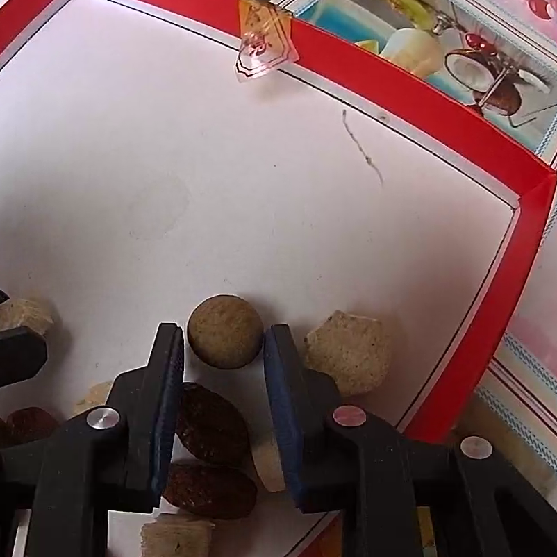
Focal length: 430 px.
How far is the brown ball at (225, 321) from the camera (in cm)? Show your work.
Physical span: about 2.1 cm
Endpoints: (219, 367), (230, 295)
Span in pixels = sqrt((230 - 219)^2 + (367 - 295)^2) = 73 px
Distance from the camera = focal length * physical span / span in pixels = 430 * 2.1 / 73 = 12.4 cm
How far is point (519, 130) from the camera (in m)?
0.144
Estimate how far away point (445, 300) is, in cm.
12.5
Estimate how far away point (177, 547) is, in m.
0.093
